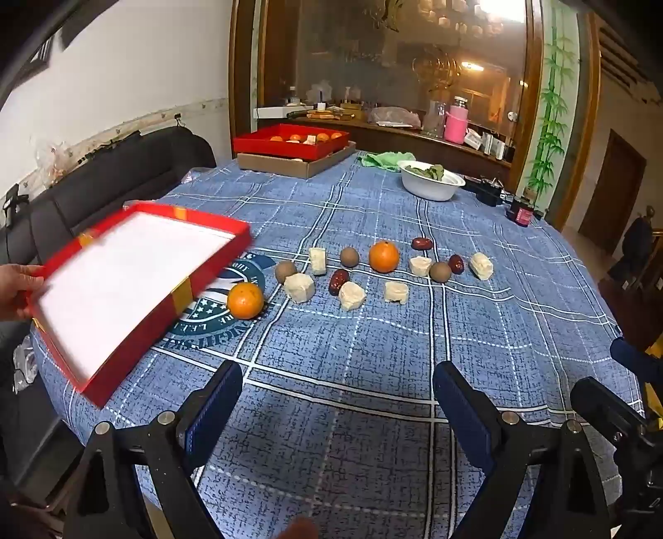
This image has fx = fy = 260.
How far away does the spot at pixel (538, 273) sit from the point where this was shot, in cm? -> 31.7 centimetres.
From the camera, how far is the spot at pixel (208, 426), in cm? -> 7.0 centimetres.
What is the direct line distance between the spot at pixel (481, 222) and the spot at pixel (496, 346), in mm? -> 302 millimetres.
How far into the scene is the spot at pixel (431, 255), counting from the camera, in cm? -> 31.8 centimetres.
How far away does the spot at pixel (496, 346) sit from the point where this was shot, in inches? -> 8.3 inches.
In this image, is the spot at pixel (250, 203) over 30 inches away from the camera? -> No.
